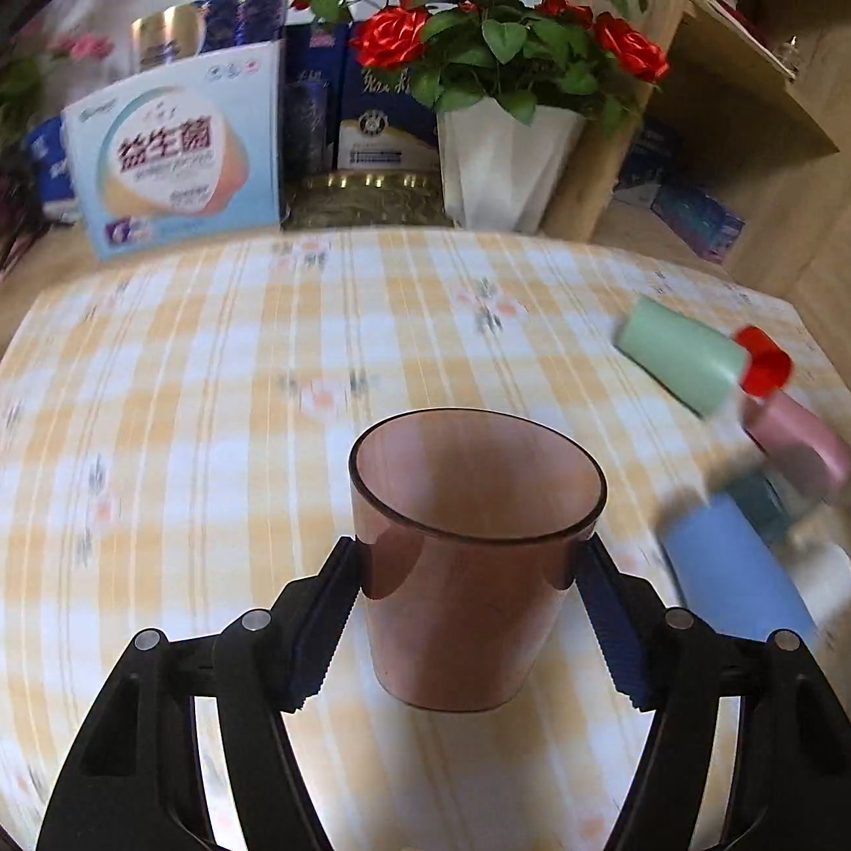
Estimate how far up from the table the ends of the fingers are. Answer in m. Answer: ~0.083 m
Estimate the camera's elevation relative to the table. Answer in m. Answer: ~0.209 m
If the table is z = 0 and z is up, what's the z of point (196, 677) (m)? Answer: ~0.125 m
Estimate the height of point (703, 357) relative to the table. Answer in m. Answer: ~0.054 m
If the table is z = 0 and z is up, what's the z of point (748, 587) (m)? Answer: ~0.058 m
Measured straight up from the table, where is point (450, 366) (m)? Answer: ~0.000 m
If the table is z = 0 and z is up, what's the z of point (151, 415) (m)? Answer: ~0.000 m
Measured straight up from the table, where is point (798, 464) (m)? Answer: ~0.061 m
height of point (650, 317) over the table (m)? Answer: ~0.049 m
